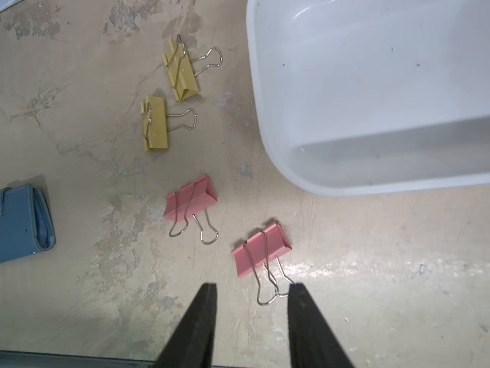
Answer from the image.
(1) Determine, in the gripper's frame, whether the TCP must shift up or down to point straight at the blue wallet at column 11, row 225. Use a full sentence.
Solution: In the end effector's frame, pointing straight at the blue wallet at column 11, row 225 requires the gripper to move down.
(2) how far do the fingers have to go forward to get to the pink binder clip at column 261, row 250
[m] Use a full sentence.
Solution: Only counting the approach direction, the pink binder clip at column 261, row 250 is forward of the fingertip plane by 0.095 m.
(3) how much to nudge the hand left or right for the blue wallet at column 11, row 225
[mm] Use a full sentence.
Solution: Centering the tool tip on the blue wallet at column 11, row 225 calls for a sideways translation of 279 mm left.
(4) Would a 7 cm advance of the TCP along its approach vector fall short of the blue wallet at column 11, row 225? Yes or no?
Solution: Yes
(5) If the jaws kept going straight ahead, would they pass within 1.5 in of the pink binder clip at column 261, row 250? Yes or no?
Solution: No
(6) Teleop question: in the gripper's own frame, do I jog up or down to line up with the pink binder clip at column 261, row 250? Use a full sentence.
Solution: To aim directly at the pink binder clip at column 261, row 250, the end effector must shift, in its own frame, down.
